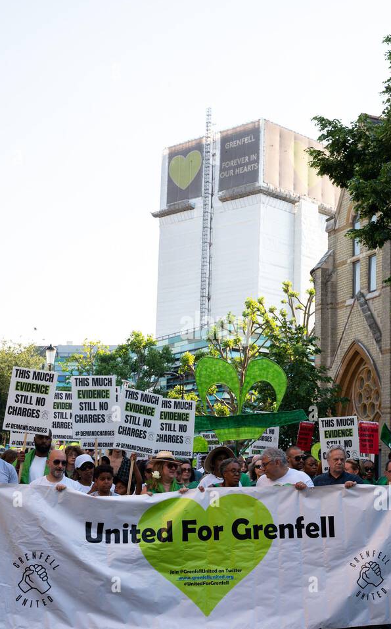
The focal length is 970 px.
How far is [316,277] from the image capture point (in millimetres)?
43832

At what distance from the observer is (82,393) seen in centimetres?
1344

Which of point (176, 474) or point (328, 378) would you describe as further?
point (328, 378)

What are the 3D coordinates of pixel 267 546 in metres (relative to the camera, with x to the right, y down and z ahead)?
(0.70, 2.28, 9.46)

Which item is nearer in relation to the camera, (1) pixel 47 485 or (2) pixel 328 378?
(1) pixel 47 485

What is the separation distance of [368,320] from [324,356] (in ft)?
13.9

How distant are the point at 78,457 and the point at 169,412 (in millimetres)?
1652

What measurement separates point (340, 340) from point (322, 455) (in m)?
28.0

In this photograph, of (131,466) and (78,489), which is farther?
(131,466)

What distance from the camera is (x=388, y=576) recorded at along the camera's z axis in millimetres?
9401

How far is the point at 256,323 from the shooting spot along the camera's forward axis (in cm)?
4782

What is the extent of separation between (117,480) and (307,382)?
26.2 metres

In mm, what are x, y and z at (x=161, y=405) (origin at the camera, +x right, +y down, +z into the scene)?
(-463, 1262, 13414)

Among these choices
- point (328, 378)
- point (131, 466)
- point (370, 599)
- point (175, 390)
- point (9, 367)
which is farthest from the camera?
point (175, 390)

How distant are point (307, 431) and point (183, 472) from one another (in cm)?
891

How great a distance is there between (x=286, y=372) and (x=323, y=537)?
28875mm

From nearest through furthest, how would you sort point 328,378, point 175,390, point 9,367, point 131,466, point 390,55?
point 131,466 < point 390,55 < point 328,378 < point 9,367 < point 175,390

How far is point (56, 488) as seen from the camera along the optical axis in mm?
9556

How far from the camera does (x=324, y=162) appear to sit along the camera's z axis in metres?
20.4

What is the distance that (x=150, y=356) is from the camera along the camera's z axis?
238 ft

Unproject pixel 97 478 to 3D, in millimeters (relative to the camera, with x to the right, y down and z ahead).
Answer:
(-1030, 1720, 10189)

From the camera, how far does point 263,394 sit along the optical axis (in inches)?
1510

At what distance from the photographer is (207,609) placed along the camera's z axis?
9.19m
